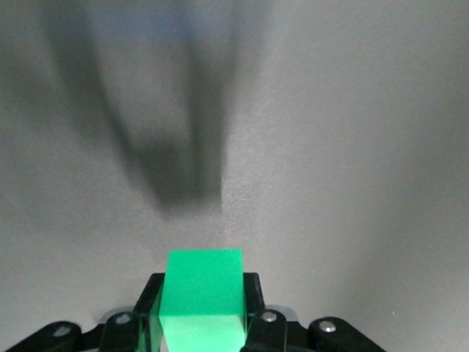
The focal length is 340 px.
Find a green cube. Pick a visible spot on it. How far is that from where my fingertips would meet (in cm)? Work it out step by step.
Where the fingertips would meet: at (205, 306), depth: about 16.4 cm
Green cube: at (201, 315), depth: about 13.2 cm
Ahead = object depth - fingertip depth = 13.2 - 16.4 = -3.2 cm
Right of the fingertips: about 0.1 cm
Down from the fingertips: about -0.9 cm
Total distance = sqrt(ahead^2 + right^2 + down^2) = sqrt((-3.2)^2 + 0.1^2 + (-0.9)^2) = 3.3 cm
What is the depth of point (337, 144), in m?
0.176
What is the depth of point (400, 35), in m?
0.144
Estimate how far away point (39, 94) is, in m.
0.144
